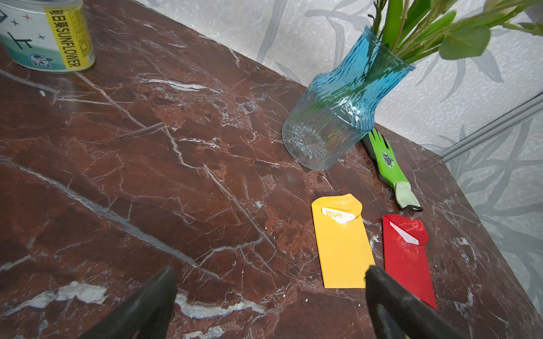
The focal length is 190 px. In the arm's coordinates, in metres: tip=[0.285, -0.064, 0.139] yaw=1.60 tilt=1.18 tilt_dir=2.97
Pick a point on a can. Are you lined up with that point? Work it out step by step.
Can: at (46, 34)
Where the gripper would land, going straight down: (212, 301)
Error right in the image ≈ -0.231 m
Error up in the image ≈ 0.216 m
Image right, in the arm's axes = (cos(yaw), sin(yaw)) = (cos(1.60), sin(1.60)) = (-0.029, 1.000)
Image up, in the arm's axes = (-sin(yaw), cos(yaw)) = (-1.000, -0.029)
Move = error right × image right + error up × image up = -0.231 × (-0.029, 1.000) + 0.216 × (-1.000, -0.029) = (-0.209, -0.237) m
Target = tip + move = (0.285, -0.064) + (-0.209, -0.237) = (0.076, -0.301) m
Distance to move = √((-0.209)² + (-0.237)²) = 0.316 m
Lined up (within 0.02 m)? 0.316 ≥ 0.02, so no
